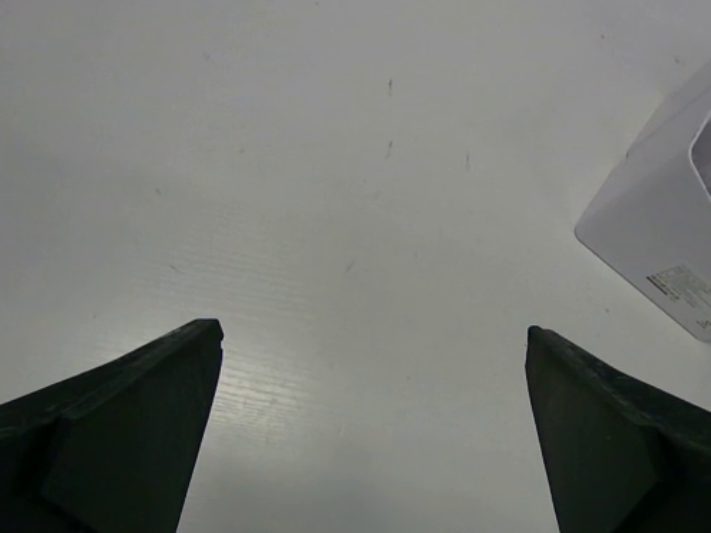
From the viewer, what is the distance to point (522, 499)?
0.37 m

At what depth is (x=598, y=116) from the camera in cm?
48.4

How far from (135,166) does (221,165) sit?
57 millimetres

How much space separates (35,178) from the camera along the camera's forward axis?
14.91 inches

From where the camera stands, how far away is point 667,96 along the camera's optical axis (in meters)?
0.50

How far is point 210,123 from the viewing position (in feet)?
1.36

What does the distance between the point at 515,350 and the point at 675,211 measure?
0.470ft

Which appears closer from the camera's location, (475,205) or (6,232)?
(6,232)

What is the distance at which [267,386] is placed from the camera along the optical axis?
1.198ft

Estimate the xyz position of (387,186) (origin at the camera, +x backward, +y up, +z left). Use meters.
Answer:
(-0.424, 0.060, -0.025)

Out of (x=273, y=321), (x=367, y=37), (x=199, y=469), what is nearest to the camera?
(x=199, y=469)

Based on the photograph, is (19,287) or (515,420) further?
(515,420)

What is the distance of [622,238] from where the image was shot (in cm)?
40.6

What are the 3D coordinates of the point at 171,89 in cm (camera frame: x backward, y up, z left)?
(-41.6, 12.8, 13.3)

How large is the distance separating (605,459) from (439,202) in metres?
0.35

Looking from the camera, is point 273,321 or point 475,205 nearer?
point 273,321

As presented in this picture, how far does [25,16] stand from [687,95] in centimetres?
49.5

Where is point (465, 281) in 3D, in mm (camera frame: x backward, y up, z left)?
(-412, -11, -81)

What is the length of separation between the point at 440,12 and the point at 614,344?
31.5 centimetres

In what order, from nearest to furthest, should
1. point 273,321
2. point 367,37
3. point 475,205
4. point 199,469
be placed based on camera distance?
point 199,469, point 273,321, point 475,205, point 367,37

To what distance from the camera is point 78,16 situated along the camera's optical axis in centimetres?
42.0

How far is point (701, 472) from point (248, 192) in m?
0.37

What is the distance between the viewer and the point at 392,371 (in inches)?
15.05
